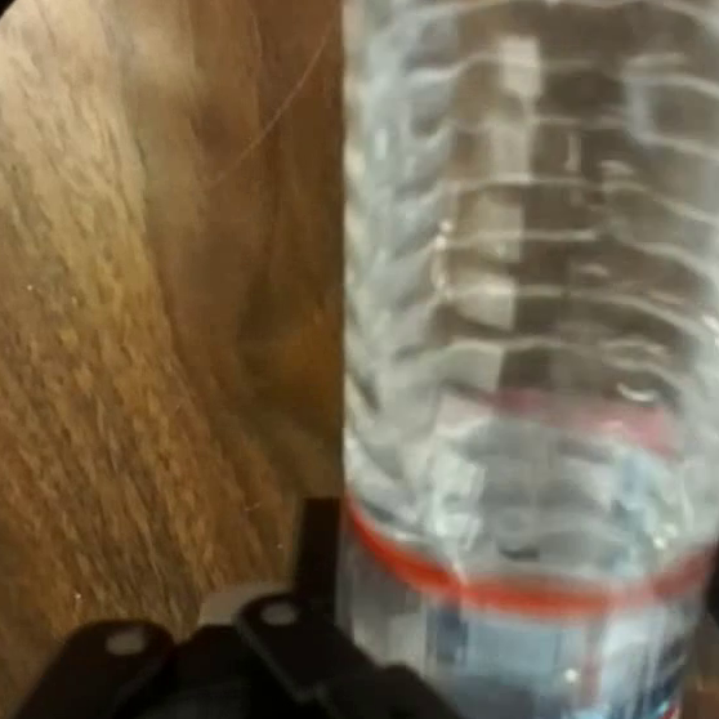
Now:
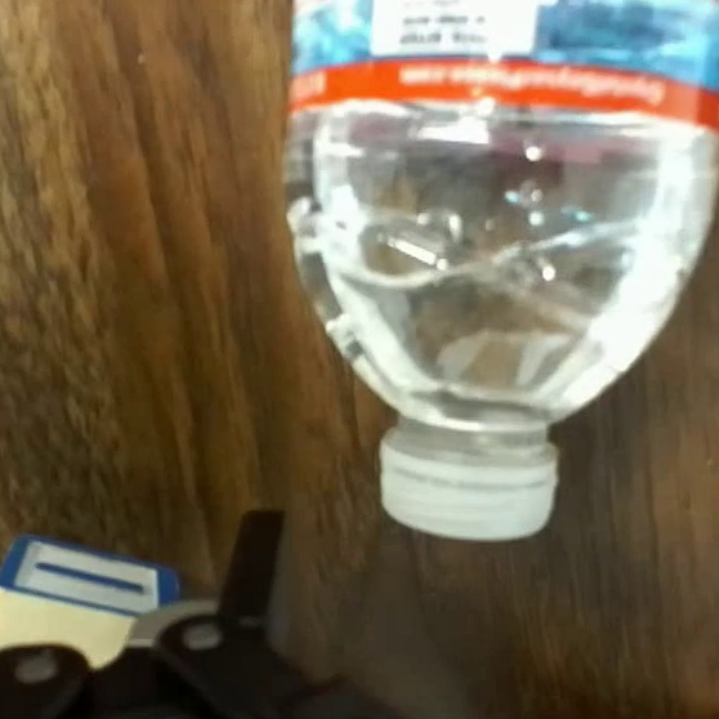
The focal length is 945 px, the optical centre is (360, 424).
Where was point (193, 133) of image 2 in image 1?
hidden
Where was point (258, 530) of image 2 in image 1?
on the gripper
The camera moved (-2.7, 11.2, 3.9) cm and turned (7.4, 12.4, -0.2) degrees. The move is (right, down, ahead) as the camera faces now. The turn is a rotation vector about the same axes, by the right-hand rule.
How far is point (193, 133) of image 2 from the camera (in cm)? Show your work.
Same point in image 1: hidden, so can't triangulate
Depth: about 16.0 cm
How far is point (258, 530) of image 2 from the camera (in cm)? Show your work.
Same point in image 1: it moves with the camera, so can't triangulate
Depth: about 14.7 cm
